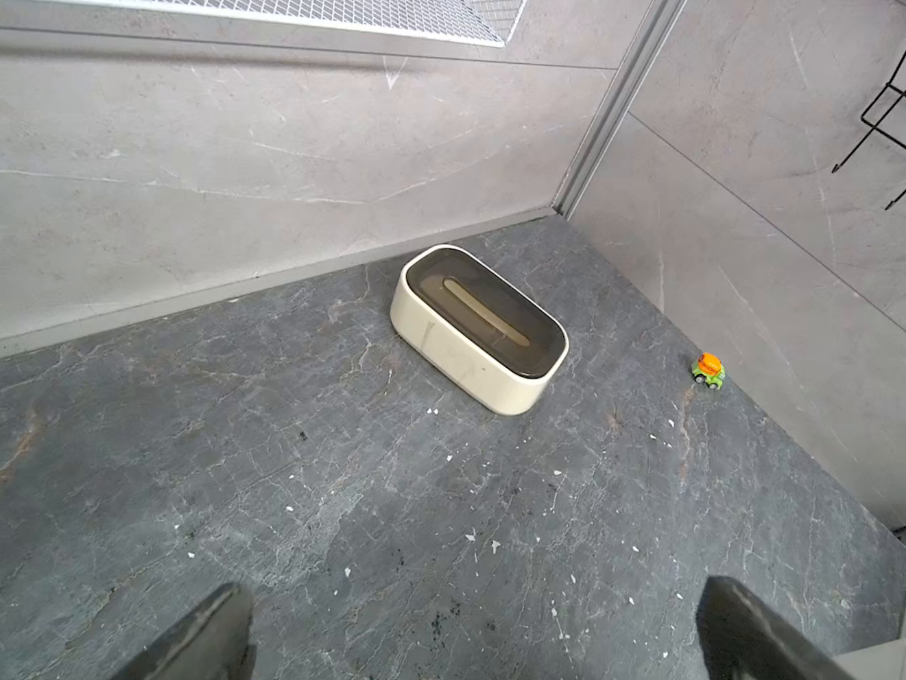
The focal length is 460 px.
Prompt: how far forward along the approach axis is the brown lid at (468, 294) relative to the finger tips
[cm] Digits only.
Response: 43.9

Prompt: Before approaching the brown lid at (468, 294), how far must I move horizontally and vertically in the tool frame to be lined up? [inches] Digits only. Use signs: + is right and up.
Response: -0.4, -3.7

